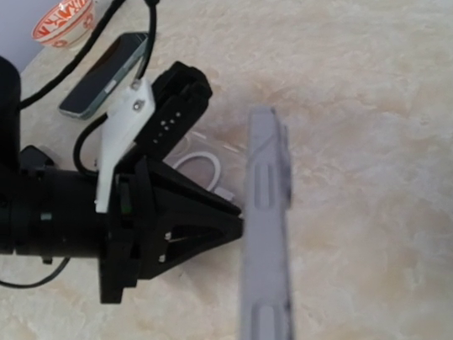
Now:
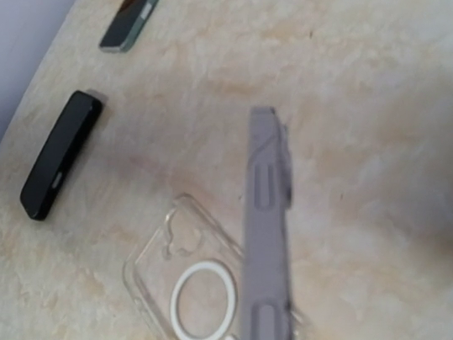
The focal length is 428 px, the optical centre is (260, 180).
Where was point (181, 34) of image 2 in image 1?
hidden
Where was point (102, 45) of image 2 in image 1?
[61, 108]
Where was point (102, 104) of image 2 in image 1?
[55, 165]
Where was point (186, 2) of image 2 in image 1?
hidden
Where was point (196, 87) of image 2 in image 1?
hidden
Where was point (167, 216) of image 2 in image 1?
hidden
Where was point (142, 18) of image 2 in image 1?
[105, 91]
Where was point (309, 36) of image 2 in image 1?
hidden
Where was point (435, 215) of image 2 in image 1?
[343, 310]
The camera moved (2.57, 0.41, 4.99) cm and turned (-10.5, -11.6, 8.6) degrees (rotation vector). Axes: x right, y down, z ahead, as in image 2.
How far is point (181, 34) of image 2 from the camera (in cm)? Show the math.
Same point in image 1: hidden, so can't triangulate
Estimated depth ≈ 40.7 cm
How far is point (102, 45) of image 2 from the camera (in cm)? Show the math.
Same point in image 1: (61, 108)
Lens distortion: too large to triangulate
Estimated depth ≈ 49.4 cm
